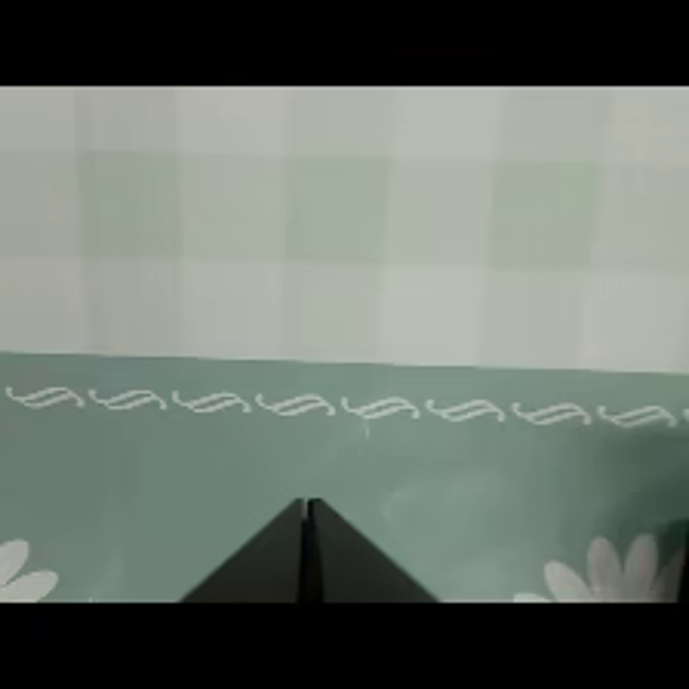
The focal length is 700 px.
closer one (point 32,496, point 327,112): Point 327,112
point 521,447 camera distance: 311 mm
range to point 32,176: 278 mm
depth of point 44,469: 316 mm
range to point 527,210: 281 mm
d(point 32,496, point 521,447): 221 mm
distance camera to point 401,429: 310 mm
